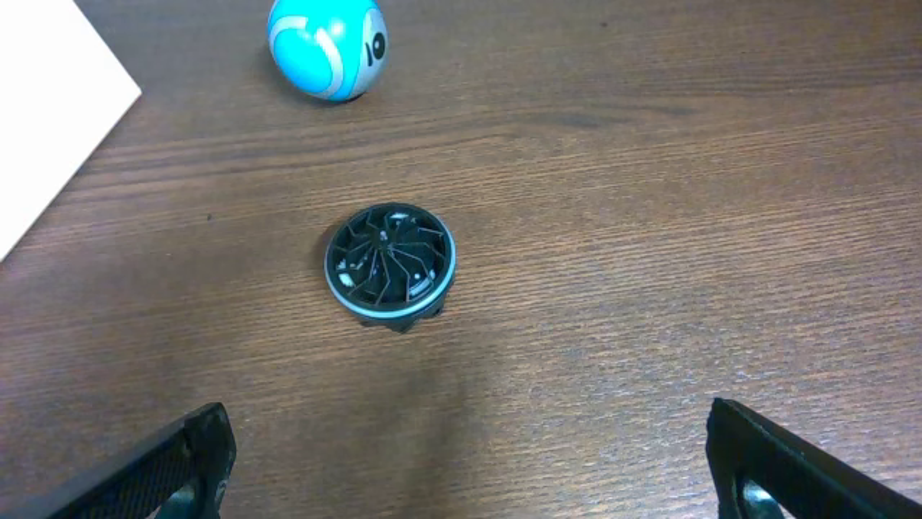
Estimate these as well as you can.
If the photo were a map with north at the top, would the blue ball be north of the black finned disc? yes
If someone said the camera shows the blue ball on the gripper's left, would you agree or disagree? agree
